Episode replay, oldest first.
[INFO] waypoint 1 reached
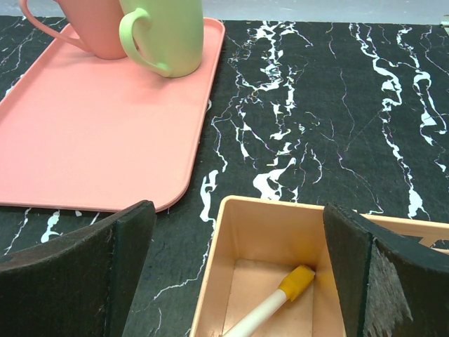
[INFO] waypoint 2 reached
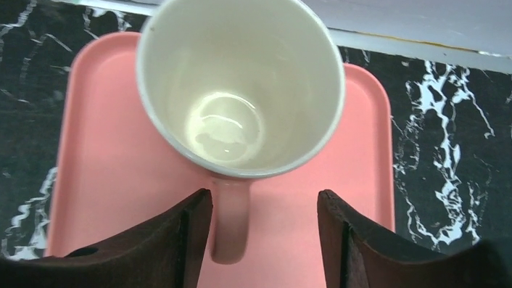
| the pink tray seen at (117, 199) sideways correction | Left 9.3 centimetres. |
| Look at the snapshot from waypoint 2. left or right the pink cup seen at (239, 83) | Left. |
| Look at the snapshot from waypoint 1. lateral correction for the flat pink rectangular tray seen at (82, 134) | Left. |
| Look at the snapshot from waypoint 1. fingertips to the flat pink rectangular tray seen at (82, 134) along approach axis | 14.6 centimetres. |
